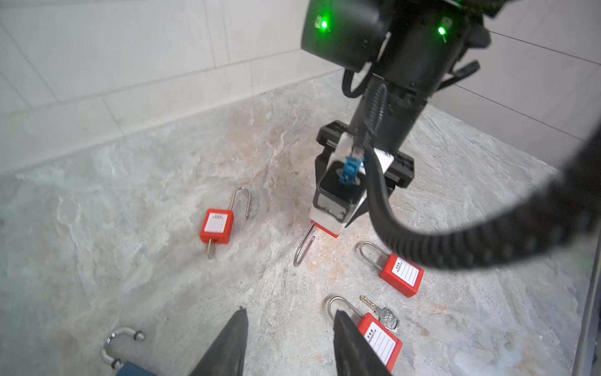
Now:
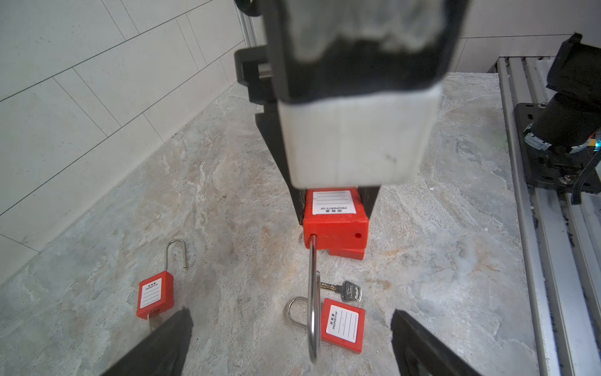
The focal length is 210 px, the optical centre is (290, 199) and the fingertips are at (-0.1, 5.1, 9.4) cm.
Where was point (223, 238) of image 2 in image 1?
[286, 209]
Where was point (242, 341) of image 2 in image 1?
[279, 305]
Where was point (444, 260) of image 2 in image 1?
[488, 342]
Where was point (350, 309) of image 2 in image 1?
[389, 335]
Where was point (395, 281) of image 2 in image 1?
[434, 334]
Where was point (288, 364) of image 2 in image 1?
[314, 348]
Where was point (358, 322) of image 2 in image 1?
[393, 350]
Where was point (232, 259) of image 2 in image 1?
[289, 232]
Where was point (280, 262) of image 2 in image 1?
[331, 258]
